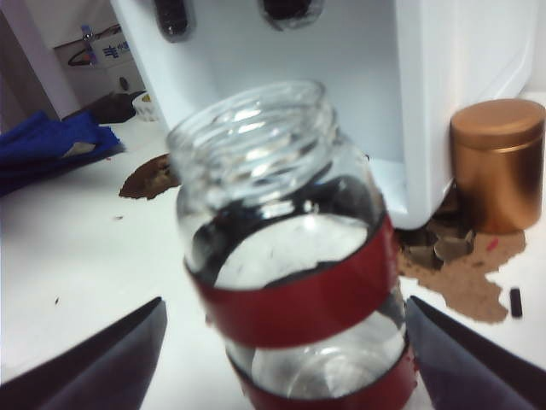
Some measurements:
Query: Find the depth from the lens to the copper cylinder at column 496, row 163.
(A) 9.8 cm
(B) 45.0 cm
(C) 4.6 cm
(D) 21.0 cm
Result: (D)
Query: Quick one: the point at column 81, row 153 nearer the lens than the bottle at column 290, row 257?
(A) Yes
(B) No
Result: (B)
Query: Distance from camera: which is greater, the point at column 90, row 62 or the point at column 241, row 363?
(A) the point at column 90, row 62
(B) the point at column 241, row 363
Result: (A)
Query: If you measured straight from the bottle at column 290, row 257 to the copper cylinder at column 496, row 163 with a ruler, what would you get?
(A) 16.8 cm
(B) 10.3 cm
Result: (A)
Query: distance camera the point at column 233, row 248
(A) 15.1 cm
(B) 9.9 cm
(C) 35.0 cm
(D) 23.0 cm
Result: (B)
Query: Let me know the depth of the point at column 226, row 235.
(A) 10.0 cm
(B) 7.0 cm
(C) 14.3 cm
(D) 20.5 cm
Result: (A)
